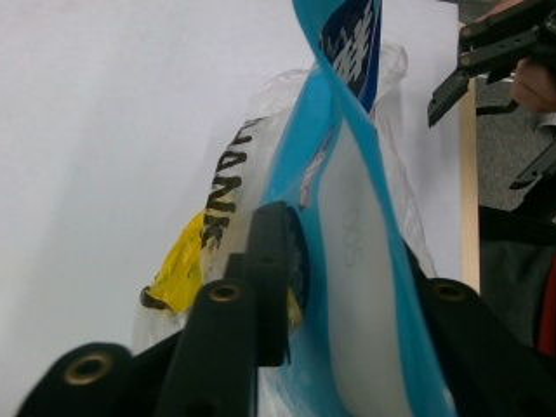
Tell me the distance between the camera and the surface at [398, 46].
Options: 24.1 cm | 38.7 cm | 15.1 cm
38.7 cm
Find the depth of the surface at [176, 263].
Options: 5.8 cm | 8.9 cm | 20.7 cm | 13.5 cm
20.7 cm
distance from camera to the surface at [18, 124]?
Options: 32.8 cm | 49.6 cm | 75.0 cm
32.8 cm
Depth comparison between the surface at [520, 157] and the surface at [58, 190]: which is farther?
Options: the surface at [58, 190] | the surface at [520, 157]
the surface at [520, 157]
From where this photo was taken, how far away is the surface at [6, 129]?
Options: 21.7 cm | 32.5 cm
32.5 cm
